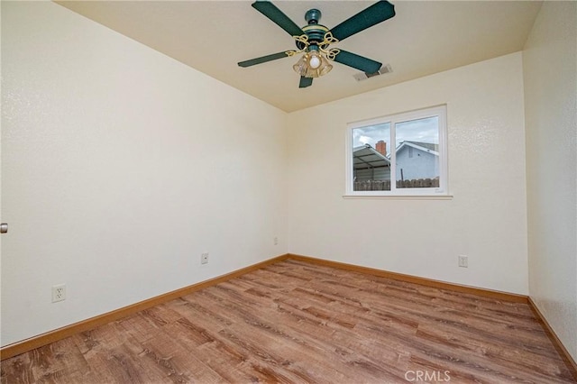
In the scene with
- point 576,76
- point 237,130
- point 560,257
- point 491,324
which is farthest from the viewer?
point 237,130

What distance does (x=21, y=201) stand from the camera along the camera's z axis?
162 centimetres

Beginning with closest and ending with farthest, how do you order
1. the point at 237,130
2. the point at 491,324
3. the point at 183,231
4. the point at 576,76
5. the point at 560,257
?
the point at 576,76 < the point at 560,257 < the point at 491,324 < the point at 183,231 < the point at 237,130

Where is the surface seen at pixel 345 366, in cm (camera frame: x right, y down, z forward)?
(34, 105, 146)

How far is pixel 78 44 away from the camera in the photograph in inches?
73.5

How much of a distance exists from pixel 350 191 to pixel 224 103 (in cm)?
205

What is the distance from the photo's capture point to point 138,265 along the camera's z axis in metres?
2.19

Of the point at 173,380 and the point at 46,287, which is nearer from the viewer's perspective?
the point at 173,380

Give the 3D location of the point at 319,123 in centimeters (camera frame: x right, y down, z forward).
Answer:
(48, -104, 370)

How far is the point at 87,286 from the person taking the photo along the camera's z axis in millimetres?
1896

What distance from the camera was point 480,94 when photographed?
8.21ft

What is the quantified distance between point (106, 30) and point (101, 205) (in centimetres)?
145

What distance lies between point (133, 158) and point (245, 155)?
1395 millimetres

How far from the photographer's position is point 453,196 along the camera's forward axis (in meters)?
2.63

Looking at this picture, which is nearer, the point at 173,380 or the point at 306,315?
the point at 173,380

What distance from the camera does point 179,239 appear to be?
2.52 metres

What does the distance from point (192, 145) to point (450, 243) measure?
302cm

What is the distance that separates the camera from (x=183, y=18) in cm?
191

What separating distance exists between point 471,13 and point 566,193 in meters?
1.44

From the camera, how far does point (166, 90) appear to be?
2.42 metres

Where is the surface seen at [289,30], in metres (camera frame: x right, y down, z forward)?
(0.01, -1.06, 1.59)

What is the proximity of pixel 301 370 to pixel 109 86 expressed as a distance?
257 cm

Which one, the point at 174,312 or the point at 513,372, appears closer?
the point at 513,372
